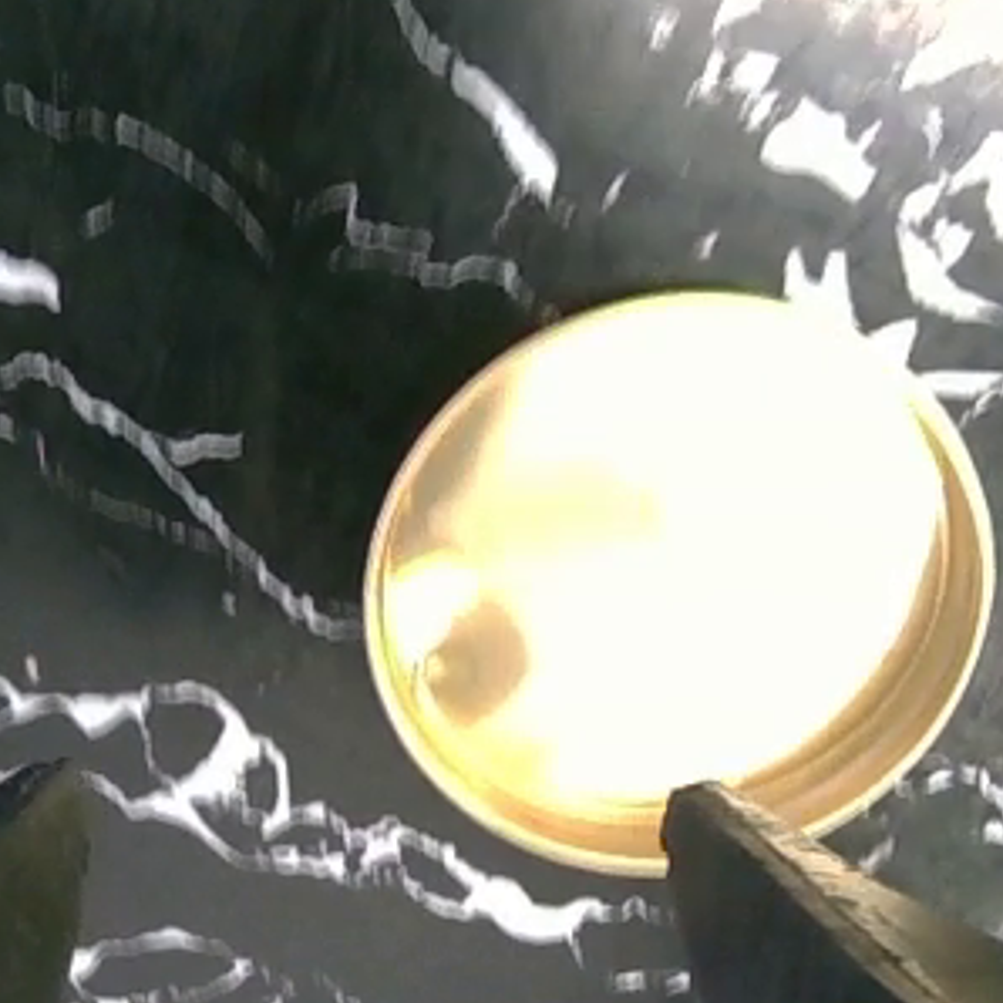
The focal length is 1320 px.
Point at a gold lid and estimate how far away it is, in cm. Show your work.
Pixel: (684, 546)
Opposite edges: (372, 657), (981, 498)
Apparent span = √((981 - 372)² + (657 - 498)²) = 629 px
Real span ≈ 8.6 cm
Distance = focal length · real span / apparent span = 1320 · 8.6 / 629 = 18.0 cm
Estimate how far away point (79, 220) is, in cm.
17.4
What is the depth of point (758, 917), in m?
0.12
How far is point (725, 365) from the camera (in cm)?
17.7
